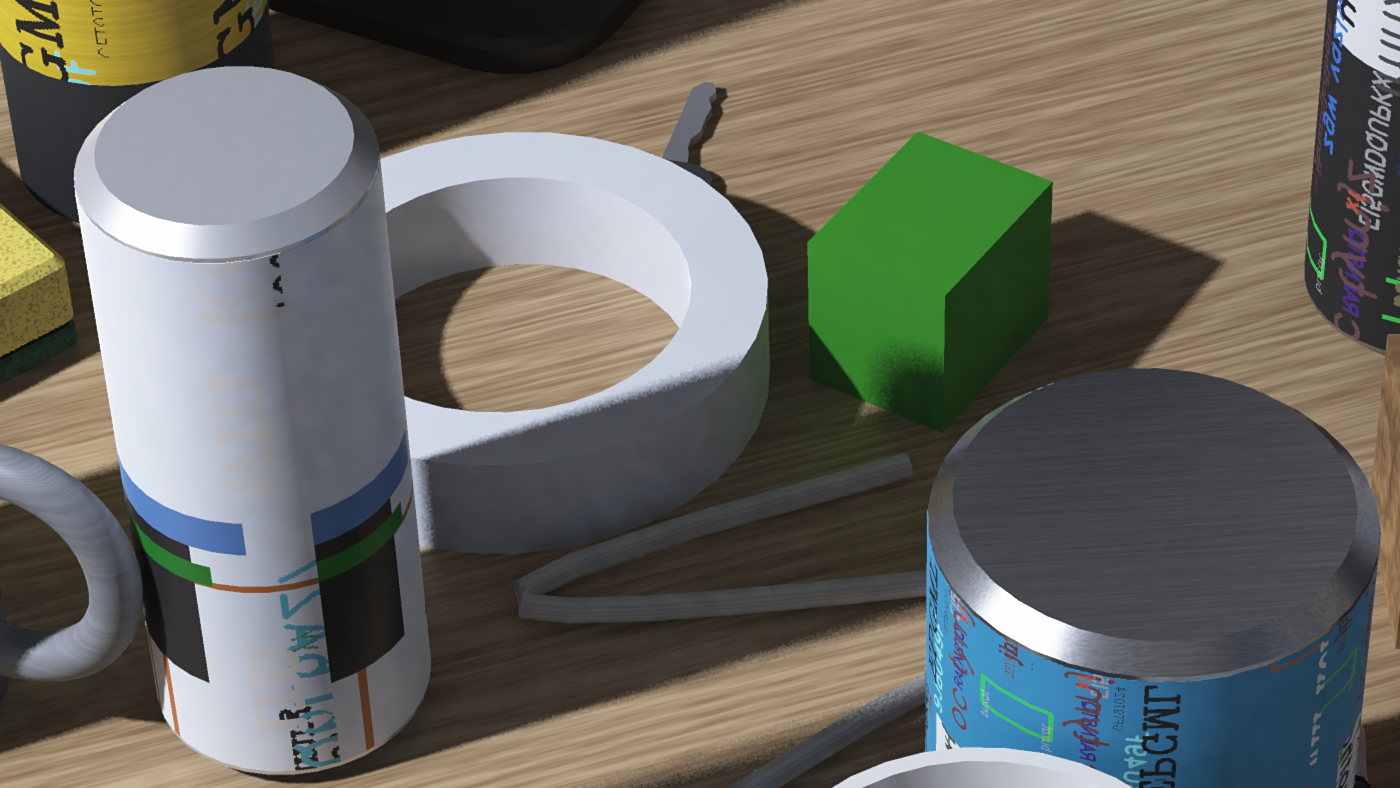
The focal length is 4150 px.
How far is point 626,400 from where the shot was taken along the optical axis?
0.832m

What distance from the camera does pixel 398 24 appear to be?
95.7 cm

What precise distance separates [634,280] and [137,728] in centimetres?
16.0

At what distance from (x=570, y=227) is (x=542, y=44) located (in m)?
0.071

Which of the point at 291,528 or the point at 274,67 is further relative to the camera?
the point at 274,67

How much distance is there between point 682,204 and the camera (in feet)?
2.883

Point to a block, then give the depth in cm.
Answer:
(929,280), 83.7 cm

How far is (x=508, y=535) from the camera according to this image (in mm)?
831

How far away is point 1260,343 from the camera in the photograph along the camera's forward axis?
0.876 metres

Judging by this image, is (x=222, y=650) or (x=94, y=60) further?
(x=94, y=60)

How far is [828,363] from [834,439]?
18mm

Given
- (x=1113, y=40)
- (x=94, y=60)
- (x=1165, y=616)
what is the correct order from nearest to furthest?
(x=1165, y=616)
(x=94, y=60)
(x=1113, y=40)

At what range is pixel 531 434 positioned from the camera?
82.5cm

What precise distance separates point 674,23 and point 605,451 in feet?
0.580

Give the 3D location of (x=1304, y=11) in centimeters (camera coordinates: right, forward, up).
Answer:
(14.0, 96.5, 8.9)

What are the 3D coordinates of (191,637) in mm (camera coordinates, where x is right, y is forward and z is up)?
(-94, 766, -45)

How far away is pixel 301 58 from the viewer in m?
0.962

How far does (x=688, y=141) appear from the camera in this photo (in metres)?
0.930
